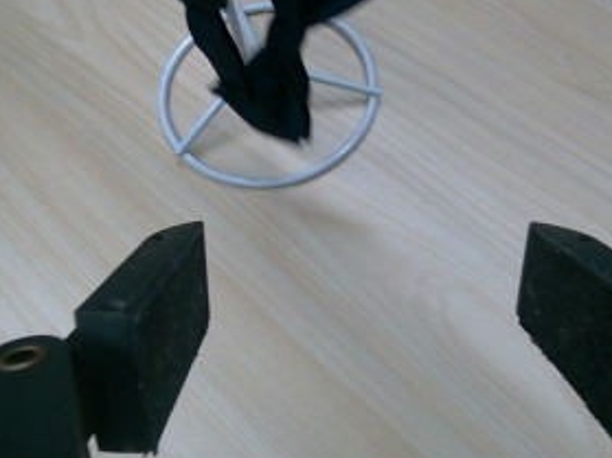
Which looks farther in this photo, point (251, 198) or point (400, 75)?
point (400, 75)

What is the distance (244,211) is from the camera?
0.895 feet

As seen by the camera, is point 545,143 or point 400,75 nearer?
point 545,143

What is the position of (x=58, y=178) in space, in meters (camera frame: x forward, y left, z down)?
(0.291, 0.149, -0.030)

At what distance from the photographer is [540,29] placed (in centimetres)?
30.3

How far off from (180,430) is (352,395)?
85 millimetres

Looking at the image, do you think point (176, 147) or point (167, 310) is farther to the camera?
point (176, 147)

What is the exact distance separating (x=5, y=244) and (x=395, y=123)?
0.238 metres

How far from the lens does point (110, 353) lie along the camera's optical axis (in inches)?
2.64

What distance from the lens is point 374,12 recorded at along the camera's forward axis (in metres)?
0.318

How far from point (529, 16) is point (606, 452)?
0.261 meters

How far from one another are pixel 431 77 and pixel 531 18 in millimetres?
84

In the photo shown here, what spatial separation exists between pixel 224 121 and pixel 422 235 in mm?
139

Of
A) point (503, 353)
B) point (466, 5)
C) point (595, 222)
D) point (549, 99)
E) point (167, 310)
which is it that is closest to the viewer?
point (167, 310)

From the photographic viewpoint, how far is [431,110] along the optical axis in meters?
0.288

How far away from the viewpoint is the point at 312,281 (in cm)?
25.5

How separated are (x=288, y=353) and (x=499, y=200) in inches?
5.65

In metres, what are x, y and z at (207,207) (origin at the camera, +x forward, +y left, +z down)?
(0.276, 0.056, -0.013)

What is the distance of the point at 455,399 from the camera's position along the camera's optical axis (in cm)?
22.9

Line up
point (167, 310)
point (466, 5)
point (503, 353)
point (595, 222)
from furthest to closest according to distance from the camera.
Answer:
point (466, 5), point (595, 222), point (503, 353), point (167, 310)

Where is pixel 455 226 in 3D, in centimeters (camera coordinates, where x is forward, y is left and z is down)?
(26.1, -8.2, -0.1)

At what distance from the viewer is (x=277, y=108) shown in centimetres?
20.9

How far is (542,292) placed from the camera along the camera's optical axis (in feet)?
0.296
